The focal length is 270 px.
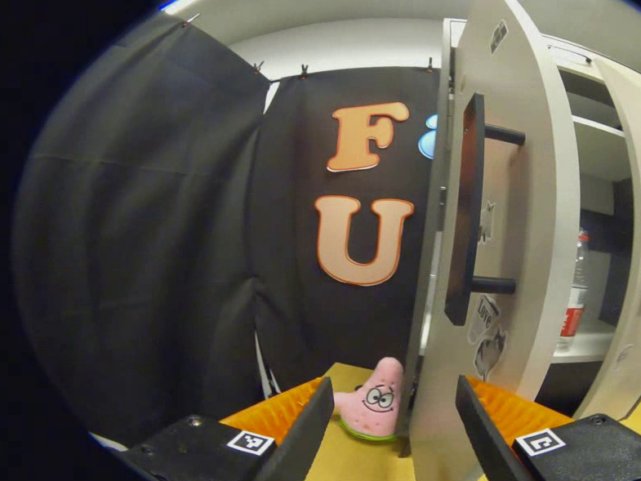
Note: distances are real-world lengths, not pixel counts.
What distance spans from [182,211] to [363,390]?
66.7cm

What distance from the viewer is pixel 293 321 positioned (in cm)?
83.1

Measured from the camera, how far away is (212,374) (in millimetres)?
666

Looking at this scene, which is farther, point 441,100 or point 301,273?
point 301,273

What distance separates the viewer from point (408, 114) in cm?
72.5

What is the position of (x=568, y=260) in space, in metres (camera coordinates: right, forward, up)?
(0.107, 0.076, -0.009)

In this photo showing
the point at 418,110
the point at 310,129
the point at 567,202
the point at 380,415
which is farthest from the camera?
the point at 310,129

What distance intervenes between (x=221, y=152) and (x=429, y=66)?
2.685ft

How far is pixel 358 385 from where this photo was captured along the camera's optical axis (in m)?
0.679

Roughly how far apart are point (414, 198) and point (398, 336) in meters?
0.480

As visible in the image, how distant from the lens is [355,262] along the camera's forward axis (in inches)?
30.34

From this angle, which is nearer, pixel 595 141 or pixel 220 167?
pixel 595 141

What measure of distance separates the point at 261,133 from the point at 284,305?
68.0 centimetres

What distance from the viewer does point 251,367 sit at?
77.1 centimetres

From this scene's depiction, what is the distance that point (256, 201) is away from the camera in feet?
2.788

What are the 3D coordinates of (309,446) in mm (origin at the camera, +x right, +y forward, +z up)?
(-15, 82, -101)

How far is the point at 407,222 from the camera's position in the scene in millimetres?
715

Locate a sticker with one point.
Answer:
(482,315)
